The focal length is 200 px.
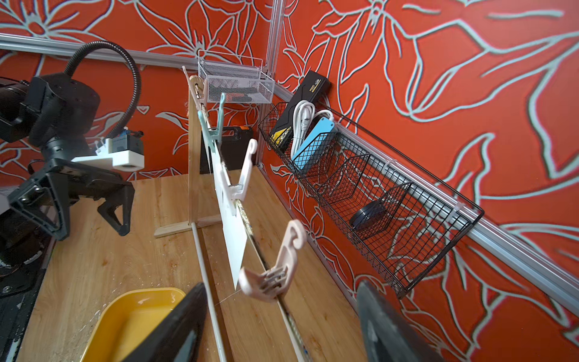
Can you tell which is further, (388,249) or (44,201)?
(388,249)

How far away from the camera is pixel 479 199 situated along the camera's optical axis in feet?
1.137

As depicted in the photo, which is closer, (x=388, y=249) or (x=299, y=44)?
(x=388, y=249)

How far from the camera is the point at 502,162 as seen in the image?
1.043ft

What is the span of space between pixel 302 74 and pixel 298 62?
0.159ft

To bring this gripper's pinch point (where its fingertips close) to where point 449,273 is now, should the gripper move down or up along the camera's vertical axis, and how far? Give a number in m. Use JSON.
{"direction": "down", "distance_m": 0.130}

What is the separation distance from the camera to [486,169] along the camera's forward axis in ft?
1.097

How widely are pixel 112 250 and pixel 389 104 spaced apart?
0.818m

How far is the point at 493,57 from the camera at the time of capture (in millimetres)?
311

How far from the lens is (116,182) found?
1.113 feet

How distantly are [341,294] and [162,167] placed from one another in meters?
0.851

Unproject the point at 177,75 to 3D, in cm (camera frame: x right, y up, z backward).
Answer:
(-38.7, 34.1, -73.8)

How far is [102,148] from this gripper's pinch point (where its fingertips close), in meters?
0.384

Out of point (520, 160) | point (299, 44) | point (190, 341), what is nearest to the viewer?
point (190, 341)

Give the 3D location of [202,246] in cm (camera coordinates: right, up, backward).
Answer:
(-25.8, -20.7, -64.5)

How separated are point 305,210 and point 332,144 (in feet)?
0.935

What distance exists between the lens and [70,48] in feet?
1.869

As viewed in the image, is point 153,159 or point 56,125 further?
point 153,159

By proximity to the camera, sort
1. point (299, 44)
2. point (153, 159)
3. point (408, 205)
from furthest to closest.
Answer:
point (153, 159) → point (299, 44) → point (408, 205)

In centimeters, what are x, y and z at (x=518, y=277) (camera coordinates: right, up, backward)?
(37.1, -15.0, -31.9)

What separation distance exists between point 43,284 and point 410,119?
912mm

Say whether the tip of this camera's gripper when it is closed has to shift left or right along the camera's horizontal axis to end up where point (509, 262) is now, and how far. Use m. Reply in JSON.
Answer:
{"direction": "right", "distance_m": 0.335}

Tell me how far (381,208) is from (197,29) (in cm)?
78.0

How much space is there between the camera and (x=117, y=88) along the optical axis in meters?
0.675

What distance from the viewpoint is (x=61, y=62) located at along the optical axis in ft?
1.923

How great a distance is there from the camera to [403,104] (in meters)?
0.434

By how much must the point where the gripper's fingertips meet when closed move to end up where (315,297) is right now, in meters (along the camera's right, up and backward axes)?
(0.094, -0.278, -0.496)
